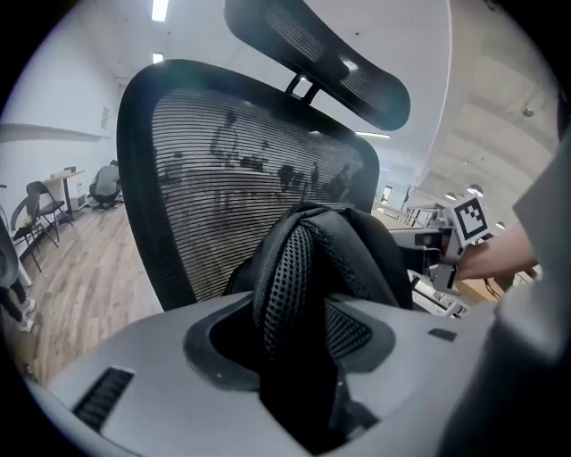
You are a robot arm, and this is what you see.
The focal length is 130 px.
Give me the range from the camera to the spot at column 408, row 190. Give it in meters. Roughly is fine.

Close to 3.84m.

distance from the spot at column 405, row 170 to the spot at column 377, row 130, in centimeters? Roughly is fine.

192cm

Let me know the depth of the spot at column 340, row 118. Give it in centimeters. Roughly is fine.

The camera is 433cm from the spot at column 340, row 118.

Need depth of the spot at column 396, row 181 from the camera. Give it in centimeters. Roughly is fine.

It's 439cm away.

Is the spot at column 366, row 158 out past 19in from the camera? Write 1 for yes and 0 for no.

0

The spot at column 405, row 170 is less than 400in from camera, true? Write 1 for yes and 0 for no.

1

